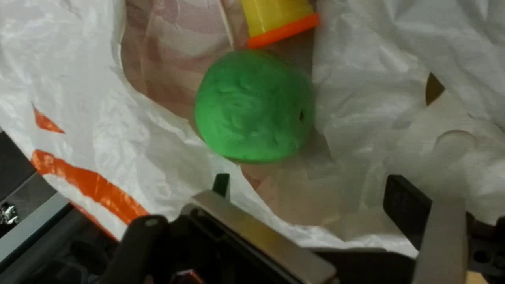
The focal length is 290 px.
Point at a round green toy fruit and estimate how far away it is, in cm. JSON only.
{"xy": [255, 97], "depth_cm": 16.1}
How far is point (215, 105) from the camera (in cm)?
16.5
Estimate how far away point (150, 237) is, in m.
0.093
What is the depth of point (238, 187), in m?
0.180
